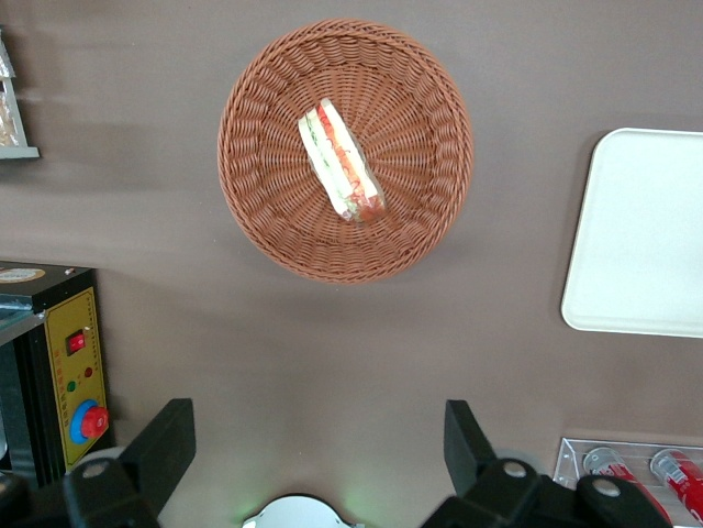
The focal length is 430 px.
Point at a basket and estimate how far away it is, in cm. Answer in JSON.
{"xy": [397, 99], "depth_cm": 50.7}
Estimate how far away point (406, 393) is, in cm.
63.3
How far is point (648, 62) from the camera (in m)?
0.50
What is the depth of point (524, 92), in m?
0.51
